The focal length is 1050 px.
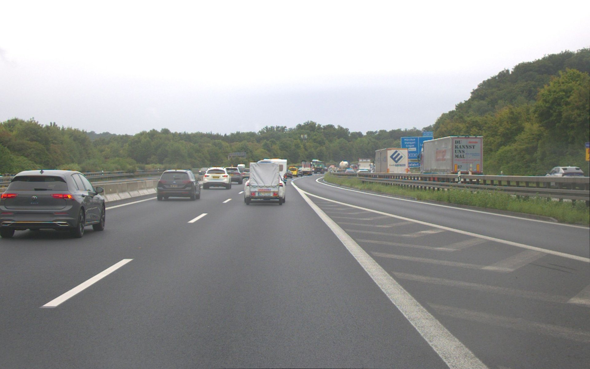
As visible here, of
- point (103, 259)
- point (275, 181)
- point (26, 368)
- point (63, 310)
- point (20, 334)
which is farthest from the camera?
point (275, 181)

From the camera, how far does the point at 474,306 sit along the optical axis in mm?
11694

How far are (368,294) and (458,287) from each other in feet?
4.75

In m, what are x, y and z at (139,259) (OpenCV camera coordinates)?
(-2.52, 1.28, 17.31)

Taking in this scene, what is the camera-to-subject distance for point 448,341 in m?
9.35

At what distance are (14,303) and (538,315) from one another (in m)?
5.66

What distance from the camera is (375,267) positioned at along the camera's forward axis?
53.5 ft

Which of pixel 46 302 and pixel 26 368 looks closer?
pixel 26 368

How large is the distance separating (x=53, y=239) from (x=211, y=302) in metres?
10.8

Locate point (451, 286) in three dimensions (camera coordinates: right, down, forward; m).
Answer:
(2.06, 1.37, 13.69)

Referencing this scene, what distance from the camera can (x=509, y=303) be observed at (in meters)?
11.8

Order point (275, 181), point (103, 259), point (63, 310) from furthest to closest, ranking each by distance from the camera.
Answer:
point (275, 181) → point (103, 259) → point (63, 310)

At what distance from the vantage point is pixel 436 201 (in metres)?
48.7

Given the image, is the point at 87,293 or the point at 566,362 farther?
the point at 87,293

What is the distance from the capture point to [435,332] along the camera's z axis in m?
9.79

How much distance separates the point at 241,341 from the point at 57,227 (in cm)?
1266

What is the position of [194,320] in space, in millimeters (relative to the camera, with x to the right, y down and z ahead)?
(-975, 1382, 10459)

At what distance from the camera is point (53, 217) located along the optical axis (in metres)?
21.0

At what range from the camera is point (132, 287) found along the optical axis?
13.2m

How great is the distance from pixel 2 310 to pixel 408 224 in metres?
18.9

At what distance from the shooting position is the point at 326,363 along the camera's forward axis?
817 cm

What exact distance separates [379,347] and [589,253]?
1123 cm

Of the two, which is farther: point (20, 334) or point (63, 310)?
point (63, 310)
